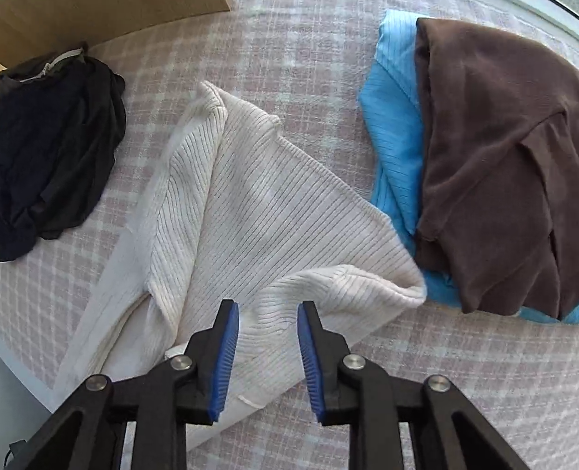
### From this vantage point, how far off is pixel <392, 115>?
Roughly 17.7 centimeters

### Camera distance of pixel <400, 400>?
Roughly 6.4 centimeters

### Tell me how far into the scene pixel <173, 399> sits, measured from the camera.
Roughly 5.9 centimeters

### Of pixel <112, 410> and pixel <307, 254>, which has the smaller depth?
Pixel <112, 410>

### depth from camera for pixel <105, 381>
Roughly 6.0 centimeters

### Can you tell how far pixel <258, 205> is from the camera?
Roughly 20.2 centimeters

### Distance from pixel <258, 205> to pixel <392, 115>?
Roughly 11.5 centimeters

